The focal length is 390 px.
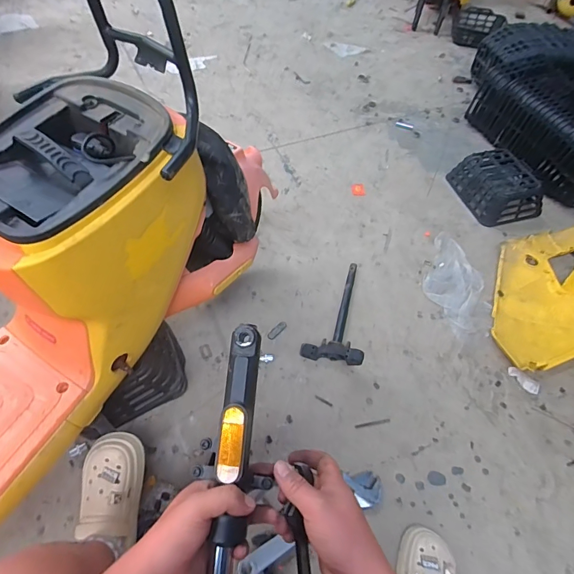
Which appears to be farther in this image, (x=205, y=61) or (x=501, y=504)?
(x=205, y=61)

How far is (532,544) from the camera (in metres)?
0.86

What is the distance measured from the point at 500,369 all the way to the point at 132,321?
979 millimetres

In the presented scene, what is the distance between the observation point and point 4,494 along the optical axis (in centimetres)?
63.4

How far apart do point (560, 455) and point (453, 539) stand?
35.6 cm

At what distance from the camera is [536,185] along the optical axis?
140.9 centimetres

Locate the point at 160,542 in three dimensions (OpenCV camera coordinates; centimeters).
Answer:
(-11.4, 23.0, 35.3)

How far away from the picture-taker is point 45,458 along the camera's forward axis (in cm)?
67.9

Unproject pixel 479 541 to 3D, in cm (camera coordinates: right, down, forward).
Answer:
(42.2, 55.7, 85.9)

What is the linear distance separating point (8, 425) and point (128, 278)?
33.4 centimetres

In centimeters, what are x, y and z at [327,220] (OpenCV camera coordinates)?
(15.0, -24.4, 143.9)

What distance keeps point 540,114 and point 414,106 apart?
0.59m

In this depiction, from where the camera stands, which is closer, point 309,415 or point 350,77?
point 309,415

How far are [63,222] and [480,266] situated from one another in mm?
1236

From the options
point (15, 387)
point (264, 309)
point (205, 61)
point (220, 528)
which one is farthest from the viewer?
point (205, 61)

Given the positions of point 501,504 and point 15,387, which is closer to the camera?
point 15,387

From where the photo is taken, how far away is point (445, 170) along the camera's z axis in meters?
1.63

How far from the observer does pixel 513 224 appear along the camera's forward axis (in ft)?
5.00

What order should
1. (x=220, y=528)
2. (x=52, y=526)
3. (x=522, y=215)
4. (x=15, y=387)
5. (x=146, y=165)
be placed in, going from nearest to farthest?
(x=220, y=528) < (x=146, y=165) < (x=15, y=387) < (x=52, y=526) < (x=522, y=215)

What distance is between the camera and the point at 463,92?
2.05 m

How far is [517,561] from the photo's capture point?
84.8 centimetres

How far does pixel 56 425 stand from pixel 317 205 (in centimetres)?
109.8

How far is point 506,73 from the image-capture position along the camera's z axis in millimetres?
1633
